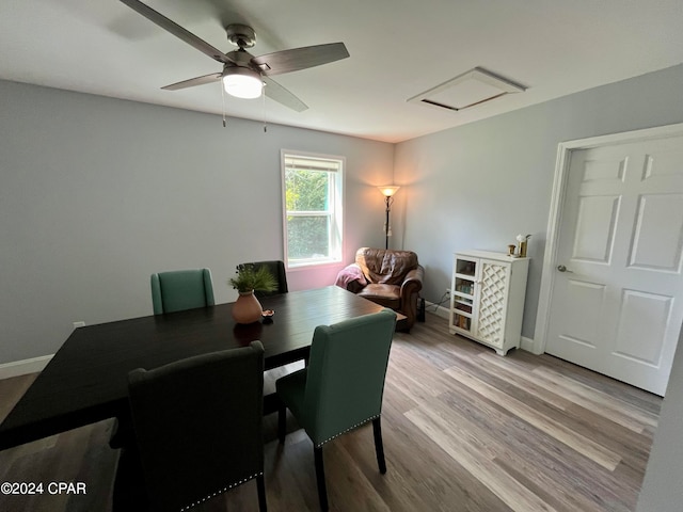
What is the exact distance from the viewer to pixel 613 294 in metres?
2.38

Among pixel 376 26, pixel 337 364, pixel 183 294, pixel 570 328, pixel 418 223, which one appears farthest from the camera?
pixel 418 223

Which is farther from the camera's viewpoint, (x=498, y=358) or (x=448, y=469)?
(x=498, y=358)

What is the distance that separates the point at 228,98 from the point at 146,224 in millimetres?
1491

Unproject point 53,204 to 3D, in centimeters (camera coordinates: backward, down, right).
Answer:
(-241, -45, -252)

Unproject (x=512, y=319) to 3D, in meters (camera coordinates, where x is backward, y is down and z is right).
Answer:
(-2.83, 0.65, 1.76)

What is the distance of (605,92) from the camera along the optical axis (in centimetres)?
226

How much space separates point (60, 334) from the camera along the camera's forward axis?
2.55 meters

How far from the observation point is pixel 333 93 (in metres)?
2.45

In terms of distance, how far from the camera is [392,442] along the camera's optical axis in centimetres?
177

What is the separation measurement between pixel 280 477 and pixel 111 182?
9.39 ft

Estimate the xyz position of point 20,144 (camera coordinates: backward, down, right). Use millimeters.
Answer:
(-2264, -916, -2635)

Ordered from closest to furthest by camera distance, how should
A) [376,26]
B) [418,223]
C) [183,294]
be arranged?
[376,26] < [183,294] < [418,223]

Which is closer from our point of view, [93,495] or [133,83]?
[93,495]

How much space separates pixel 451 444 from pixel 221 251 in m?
2.85

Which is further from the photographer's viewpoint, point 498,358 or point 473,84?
point 498,358

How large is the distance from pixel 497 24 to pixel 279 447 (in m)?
2.77

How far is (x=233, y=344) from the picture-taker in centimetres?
145

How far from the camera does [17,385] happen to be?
89.9 inches

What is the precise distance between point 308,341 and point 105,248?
244cm

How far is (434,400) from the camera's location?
2.16m

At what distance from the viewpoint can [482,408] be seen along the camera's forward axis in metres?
2.09

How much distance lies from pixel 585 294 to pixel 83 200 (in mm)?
4689
